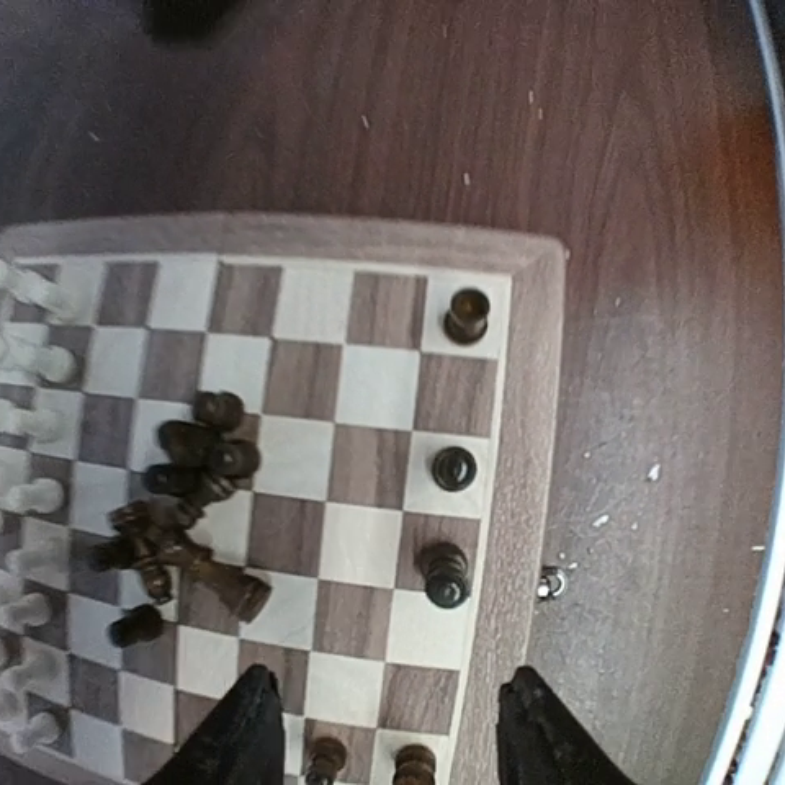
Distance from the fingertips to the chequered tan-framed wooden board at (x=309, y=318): 15.4 centimeters.
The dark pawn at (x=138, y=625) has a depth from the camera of 19.4 centimeters.
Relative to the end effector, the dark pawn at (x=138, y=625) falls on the left.
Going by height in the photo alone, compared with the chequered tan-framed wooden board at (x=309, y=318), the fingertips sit lower.
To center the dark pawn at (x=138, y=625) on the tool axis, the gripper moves 10.0 centimeters to the left and 7.3 centimeters down.
